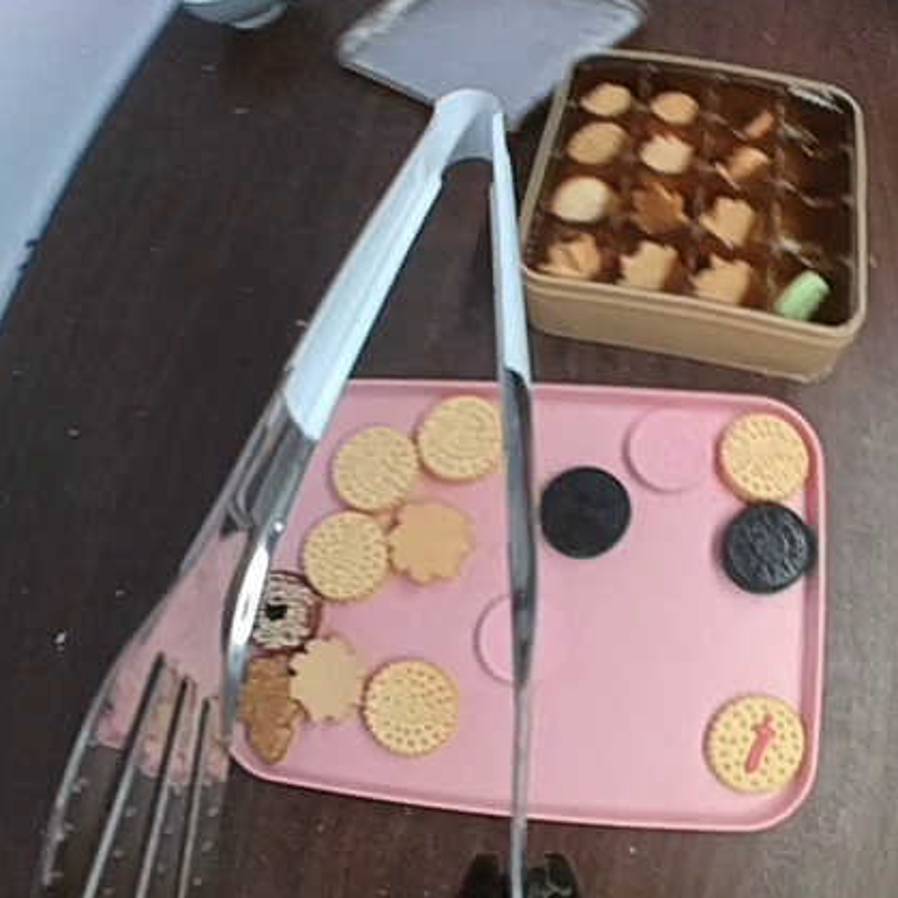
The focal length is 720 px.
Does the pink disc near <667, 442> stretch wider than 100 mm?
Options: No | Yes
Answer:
No
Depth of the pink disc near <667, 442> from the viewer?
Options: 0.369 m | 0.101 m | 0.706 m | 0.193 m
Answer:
0.369 m
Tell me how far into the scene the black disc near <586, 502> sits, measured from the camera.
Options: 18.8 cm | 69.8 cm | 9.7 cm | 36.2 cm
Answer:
36.2 cm
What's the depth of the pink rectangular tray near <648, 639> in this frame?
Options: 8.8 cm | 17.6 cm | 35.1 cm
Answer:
35.1 cm
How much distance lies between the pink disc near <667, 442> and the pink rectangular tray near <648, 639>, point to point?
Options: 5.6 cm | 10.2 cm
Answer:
10.2 cm
